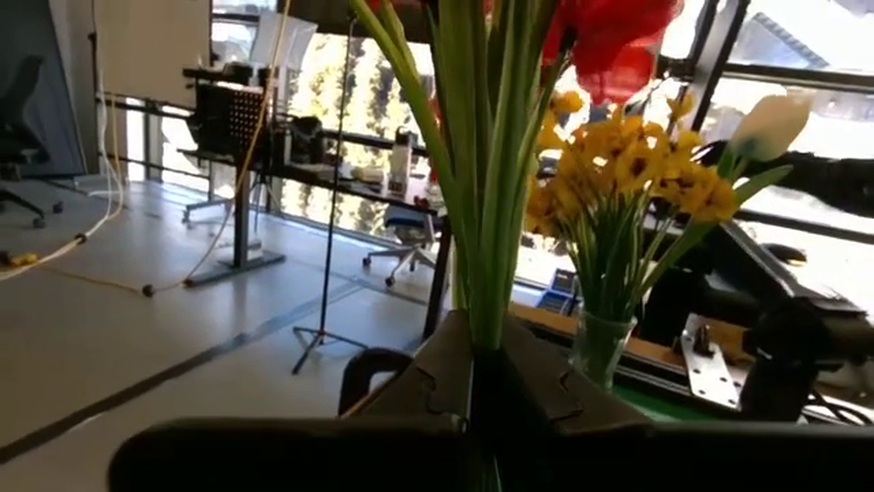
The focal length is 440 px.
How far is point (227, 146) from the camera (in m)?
2.103
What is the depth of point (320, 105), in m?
3.433
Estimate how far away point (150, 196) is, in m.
3.877
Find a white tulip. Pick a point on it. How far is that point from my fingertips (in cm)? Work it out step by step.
Where the fingertips would meet: at (482, 328), depth ~ 11.0 cm
White tulip: at (772, 125), depth ~ 29.3 cm
Ahead = object depth - fingertip depth = 29.3 - 11.0 = 18.3 cm
Right of the fingertips ~ 21.2 cm
Down from the fingertips ~ -10.3 cm
Distance = sqrt(ahead**2 + right**2 + down**2) = sqrt(18.3**2 + 21.2**2 + (-10.3)**2) = 29.8 cm
